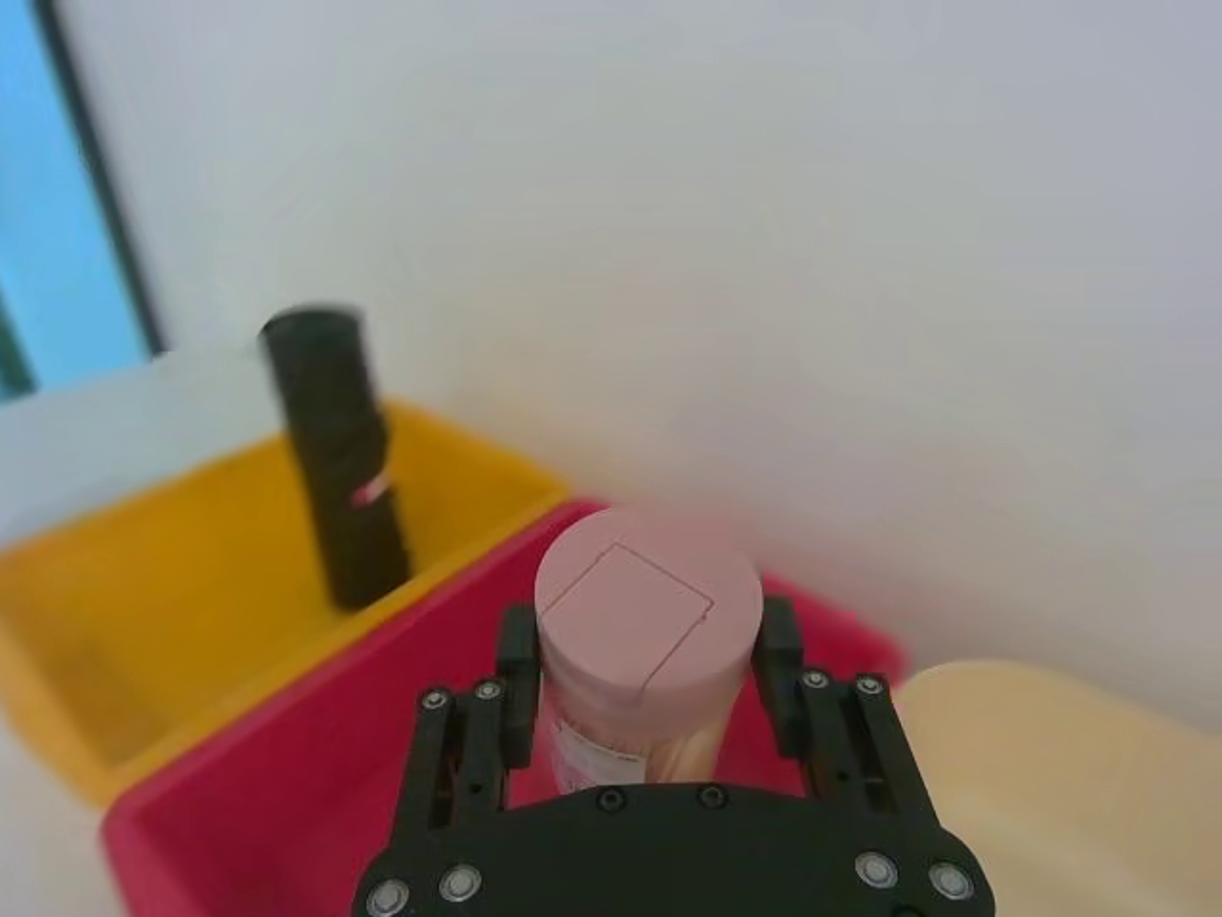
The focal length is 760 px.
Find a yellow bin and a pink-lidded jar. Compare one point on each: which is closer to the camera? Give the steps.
Yellow bin: at (155, 616), depth ≈ 41.5 cm
Pink-lidded jar: at (646, 602), depth ≈ 15.9 cm
Compare the depths: 15.9 < 41.5
Closer: pink-lidded jar
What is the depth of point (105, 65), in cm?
68.3
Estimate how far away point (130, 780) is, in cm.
25.2
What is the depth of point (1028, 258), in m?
0.281
